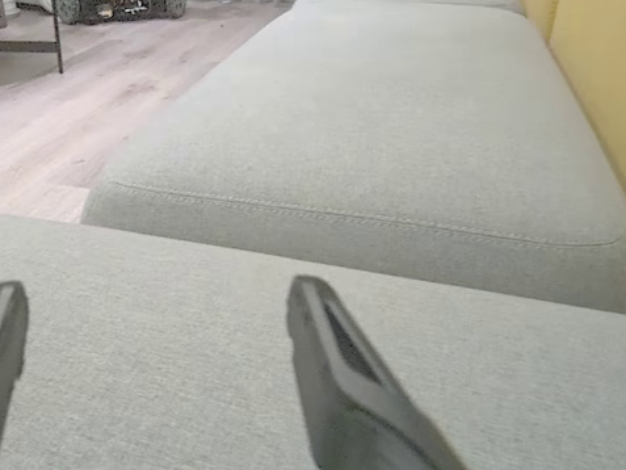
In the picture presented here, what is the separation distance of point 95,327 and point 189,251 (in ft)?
0.437

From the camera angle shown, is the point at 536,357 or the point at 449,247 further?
the point at 449,247

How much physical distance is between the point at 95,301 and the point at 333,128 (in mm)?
424

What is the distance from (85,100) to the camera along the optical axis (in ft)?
6.674

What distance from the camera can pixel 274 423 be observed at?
1.036 ft

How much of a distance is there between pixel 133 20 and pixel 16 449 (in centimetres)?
333.2

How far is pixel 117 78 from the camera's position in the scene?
228.3cm

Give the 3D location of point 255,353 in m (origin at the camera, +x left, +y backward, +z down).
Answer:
(0.032, -0.365, 0.067)

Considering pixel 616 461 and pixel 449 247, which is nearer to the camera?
pixel 616 461

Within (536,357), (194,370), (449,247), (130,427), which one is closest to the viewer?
(130,427)

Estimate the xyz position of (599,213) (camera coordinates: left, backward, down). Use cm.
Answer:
(-25.7, -67.9, -2.0)

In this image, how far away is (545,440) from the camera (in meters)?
0.330

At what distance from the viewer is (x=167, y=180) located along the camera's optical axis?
68.1 centimetres

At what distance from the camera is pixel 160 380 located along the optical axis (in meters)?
0.334

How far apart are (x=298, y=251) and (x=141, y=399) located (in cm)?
34.6

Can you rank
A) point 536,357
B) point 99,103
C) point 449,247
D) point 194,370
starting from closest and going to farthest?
point 194,370
point 536,357
point 449,247
point 99,103

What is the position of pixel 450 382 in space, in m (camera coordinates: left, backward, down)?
(-0.069, -0.362, 0.077)

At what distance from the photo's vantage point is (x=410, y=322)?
41.7 cm

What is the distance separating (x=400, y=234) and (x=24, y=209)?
0.967m

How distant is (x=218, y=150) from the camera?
2.349ft

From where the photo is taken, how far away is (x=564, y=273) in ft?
2.089

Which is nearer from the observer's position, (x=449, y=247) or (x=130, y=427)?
(x=130, y=427)

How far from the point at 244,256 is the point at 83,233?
13.5 centimetres
